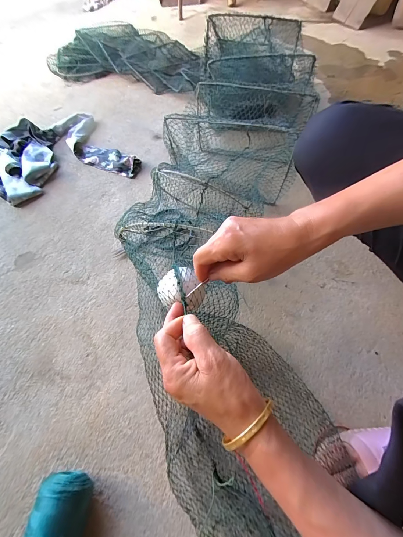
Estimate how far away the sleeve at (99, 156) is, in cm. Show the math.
Edges: (65, 118), (130, 178)
Actual span: about 26.0 cm
Span in pixels = sqrt((130 - 65)^2 + (178 - 118)^2) = 88 px
Focal length: about 250 px
Distance = focal length * actual span / span in pixels = 250 * 26.0 / 88 = 73.9 cm
